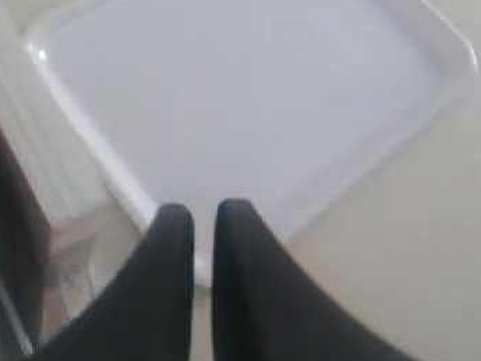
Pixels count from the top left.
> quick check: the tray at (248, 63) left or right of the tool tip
Right, I think.
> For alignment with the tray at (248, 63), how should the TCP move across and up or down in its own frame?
The gripper should go 0.027 meters right and 0.061 meters down.
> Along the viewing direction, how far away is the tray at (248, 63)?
Estimated at 0.442 meters.
